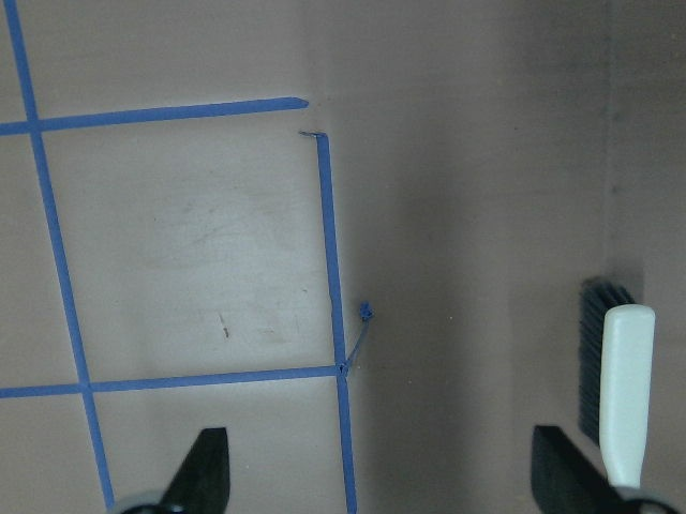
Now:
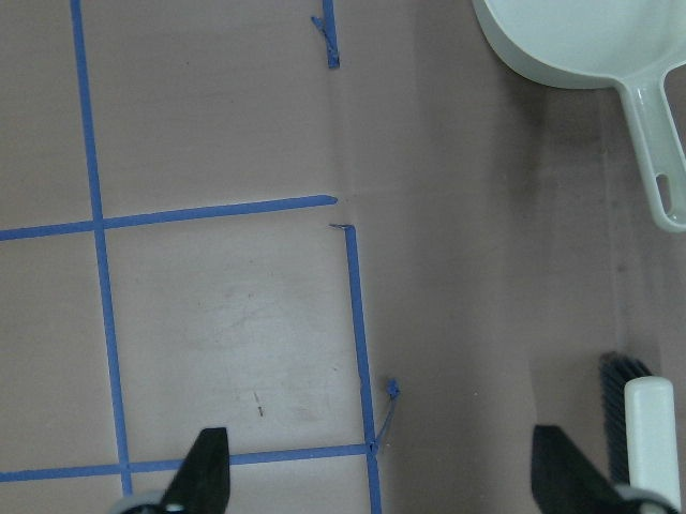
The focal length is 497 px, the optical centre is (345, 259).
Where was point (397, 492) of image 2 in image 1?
[366, 411]
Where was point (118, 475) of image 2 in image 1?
[79, 395]
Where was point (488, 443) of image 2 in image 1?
[460, 366]
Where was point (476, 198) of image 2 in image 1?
[465, 106]
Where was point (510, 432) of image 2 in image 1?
[484, 355]
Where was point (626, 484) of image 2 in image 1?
[595, 407]
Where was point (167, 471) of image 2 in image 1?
[132, 392]
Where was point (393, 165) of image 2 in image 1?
[373, 63]
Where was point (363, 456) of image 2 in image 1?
[333, 378]
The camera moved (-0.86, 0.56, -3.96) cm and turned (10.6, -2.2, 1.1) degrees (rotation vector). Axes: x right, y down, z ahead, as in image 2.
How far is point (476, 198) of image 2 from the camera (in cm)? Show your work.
Match in image 1: (465, 106)
Lens distortion: small
With the camera's turn undone = (465, 106) rotated by (-10.6, 2.2, -1.1) degrees = (478, 199)
Shift in x = 478 - 476 = 2 px, too small to triangulate
Depth by eye ~ 46.1 cm
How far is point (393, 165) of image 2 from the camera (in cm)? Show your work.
Match in image 1: (373, 63)
Lens distortion: small
With the camera's turn undone = (373, 63) rotated by (-10.6, 2.2, -1.1) degrees = (388, 162)
Shift in x = 388 - 393 = -5 px, too small to triangulate
Depth by eye ~ 46.4 cm
